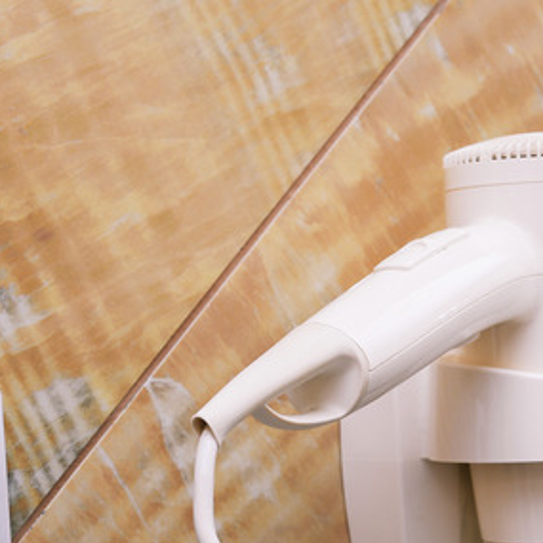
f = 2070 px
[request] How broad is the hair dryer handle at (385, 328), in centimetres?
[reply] about 3.1cm
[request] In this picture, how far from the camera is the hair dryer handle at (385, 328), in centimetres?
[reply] about 60.4cm
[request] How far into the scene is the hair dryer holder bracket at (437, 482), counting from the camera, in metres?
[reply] about 0.700m
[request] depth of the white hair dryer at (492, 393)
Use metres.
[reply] about 0.655m
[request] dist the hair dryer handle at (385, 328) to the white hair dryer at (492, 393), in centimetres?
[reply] about 6.4cm
